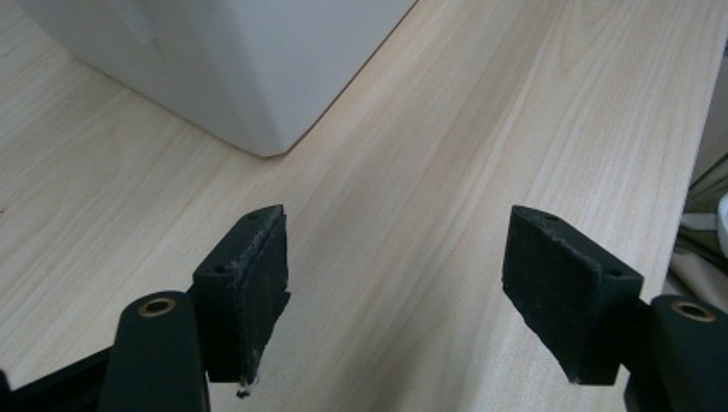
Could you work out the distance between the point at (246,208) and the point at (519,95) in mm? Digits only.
145
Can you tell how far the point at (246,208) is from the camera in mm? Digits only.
166
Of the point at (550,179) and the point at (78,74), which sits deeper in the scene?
point at (78,74)
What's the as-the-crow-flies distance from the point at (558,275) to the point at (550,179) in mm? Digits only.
102
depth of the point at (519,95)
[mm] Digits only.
188
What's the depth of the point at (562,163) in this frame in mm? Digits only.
172
